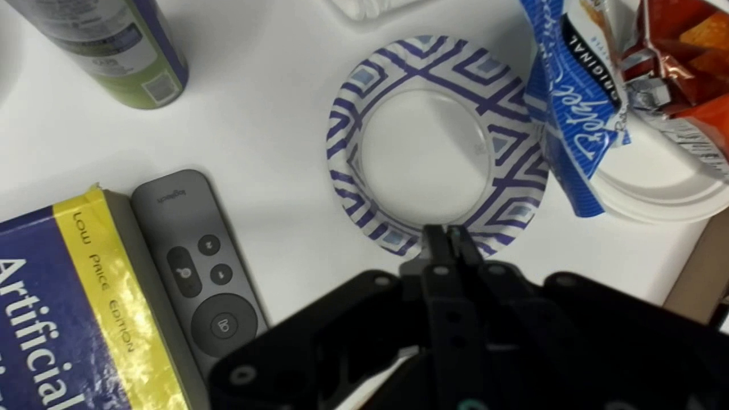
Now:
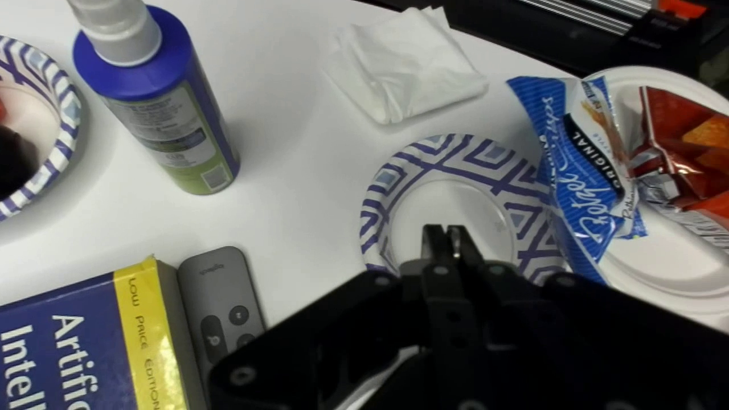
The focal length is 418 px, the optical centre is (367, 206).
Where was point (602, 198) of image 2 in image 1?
[598, 112]
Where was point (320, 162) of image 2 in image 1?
[285, 67]
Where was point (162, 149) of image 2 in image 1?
[86, 52]
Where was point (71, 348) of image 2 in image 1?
[18, 294]
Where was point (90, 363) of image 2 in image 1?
[44, 309]
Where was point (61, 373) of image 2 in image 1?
[12, 322]
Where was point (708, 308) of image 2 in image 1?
[681, 215]
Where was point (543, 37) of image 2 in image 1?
out of view
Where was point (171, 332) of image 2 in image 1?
[134, 270]
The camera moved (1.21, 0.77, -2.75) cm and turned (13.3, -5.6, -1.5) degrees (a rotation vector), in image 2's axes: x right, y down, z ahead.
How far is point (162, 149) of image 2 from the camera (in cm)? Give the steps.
Same point in image 1: (86, 52)
Lens distortion: small
With the camera's turn undone = (86, 52) rotated by (-13.3, 5.6, 1.5) degrees = (157, 155)
Parallax in y = 155 − 149 = 6 px, too small to triangulate
Depth by eye ≈ 23.6 cm
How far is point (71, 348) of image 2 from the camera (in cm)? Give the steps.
Same point in image 1: (18, 294)
Lens distortion: small
With the camera's turn undone = (18, 294) rotated by (-13.3, 5.6, 1.5) degrees = (57, 382)
Parallax in y = 382 − 348 = 34 px
Pixels from centre = 382 − 206 = 176 px
Depth = (focal length × move down − pixels from centre × move ahead) ÷ parallax = (418 × 0.77 − 176 × (-2.75)) ÷ 34 = (321.86 − (-484)) ÷ 34 = 805.86 ÷ 34 = 23.7 cm
